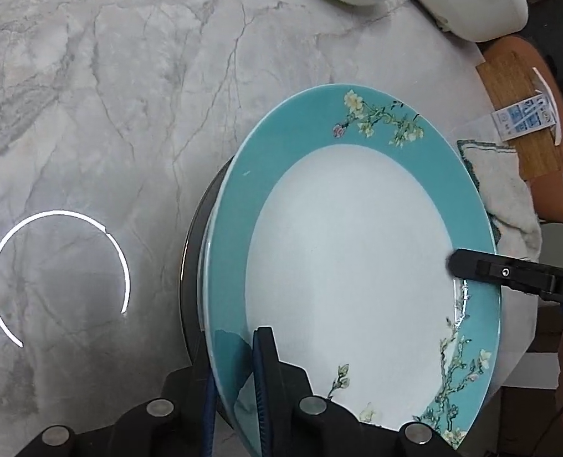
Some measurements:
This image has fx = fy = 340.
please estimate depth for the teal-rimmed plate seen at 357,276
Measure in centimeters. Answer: 18.0 centimeters
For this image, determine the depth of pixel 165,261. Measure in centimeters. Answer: 17.2 centimeters
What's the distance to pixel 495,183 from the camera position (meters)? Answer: 0.432 meters
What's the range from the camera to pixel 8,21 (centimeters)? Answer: 13.5 centimeters
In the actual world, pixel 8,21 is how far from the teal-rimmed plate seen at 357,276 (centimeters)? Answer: 26.8 centimeters
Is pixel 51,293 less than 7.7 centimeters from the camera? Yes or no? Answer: No
